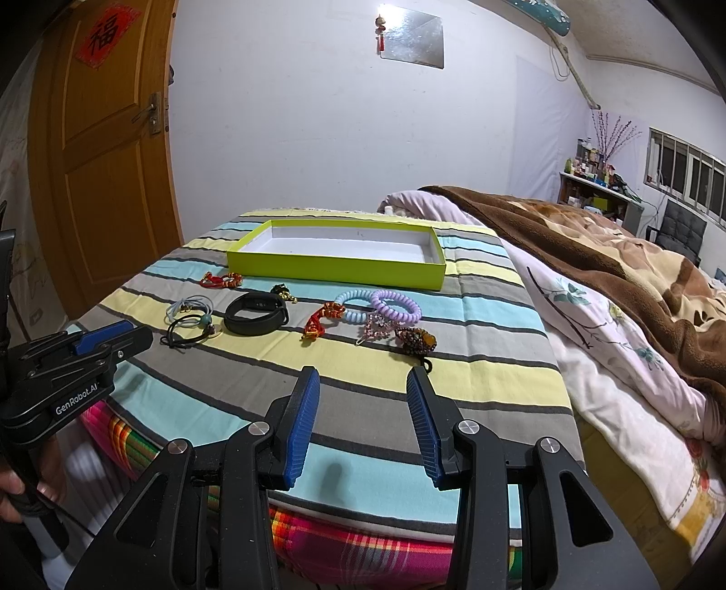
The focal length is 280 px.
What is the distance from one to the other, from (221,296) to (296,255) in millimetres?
103

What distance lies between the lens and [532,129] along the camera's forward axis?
146.4 cm

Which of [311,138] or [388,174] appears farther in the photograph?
[388,174]

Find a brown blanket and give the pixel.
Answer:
(613,253)

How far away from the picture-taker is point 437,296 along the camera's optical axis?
0.31 metres

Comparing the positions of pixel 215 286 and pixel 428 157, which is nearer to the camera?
pixel 215 286

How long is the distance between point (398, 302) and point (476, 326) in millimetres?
88

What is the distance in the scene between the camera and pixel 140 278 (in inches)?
13.63

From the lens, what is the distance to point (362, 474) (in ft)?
0.47

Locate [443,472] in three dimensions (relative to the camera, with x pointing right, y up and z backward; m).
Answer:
(0.023, -0.046, -0.065)

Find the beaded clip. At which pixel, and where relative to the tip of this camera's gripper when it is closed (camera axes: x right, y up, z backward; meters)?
(415, 341), offset (0.044, 0.007, -0.098)

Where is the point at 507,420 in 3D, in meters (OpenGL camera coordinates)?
(0.107, -0.084, -0.171)

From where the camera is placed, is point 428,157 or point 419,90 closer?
point 419,90

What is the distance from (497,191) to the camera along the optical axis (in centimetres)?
167.3

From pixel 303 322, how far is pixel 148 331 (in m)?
0.15

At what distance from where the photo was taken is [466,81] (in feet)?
3.92

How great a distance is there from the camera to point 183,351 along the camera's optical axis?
0.730 feet

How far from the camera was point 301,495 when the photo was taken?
0.13 m

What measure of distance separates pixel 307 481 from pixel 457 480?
0.11 m
